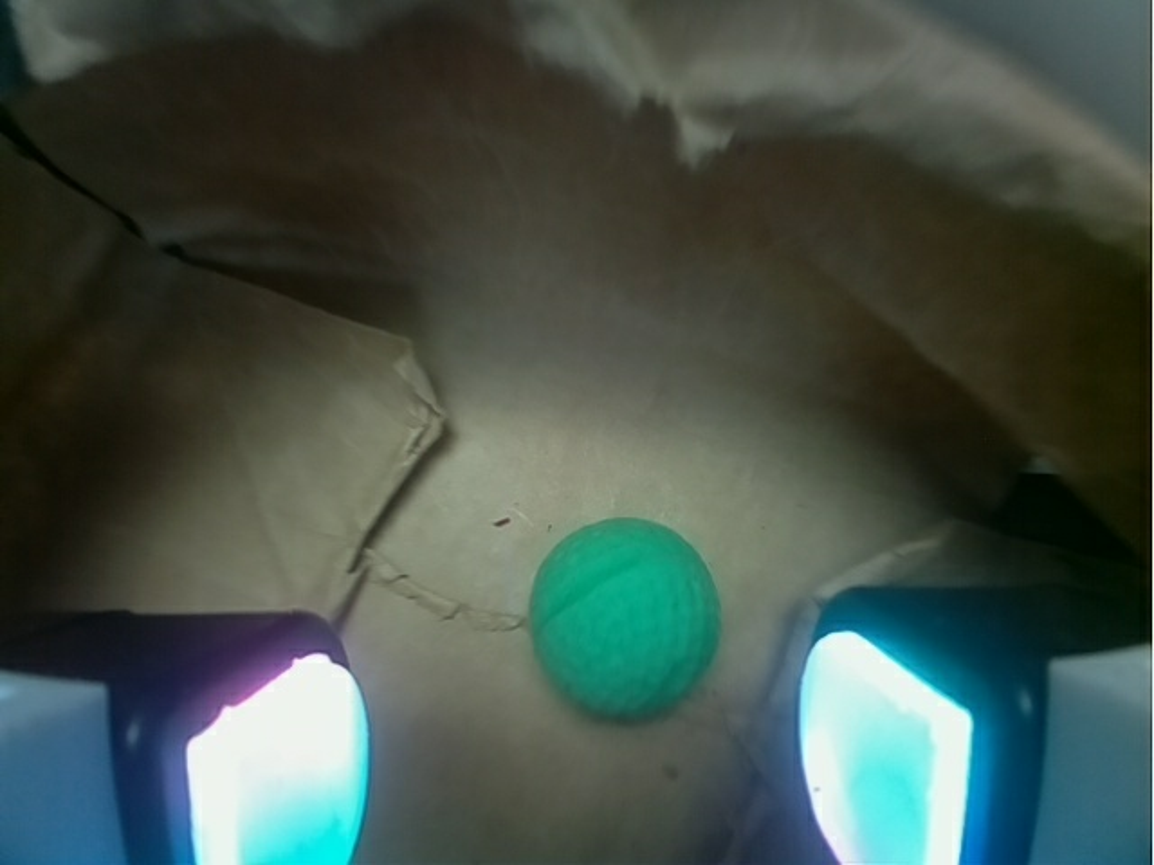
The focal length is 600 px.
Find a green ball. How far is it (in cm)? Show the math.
Position in the image: (626, 619)
Endpoints: (554, 548), (693, 687)
Size in pixels = sqrt((693 - 554)^2 + (687 - 548)^2) = 197 px
True size ≈ 4.5 cm
Depth = focal length * true size / size in pixels = 600 * 4.5 / 197 = 13.7 cm
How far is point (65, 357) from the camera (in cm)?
15.0
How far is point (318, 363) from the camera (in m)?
0.154
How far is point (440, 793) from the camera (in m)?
0.134
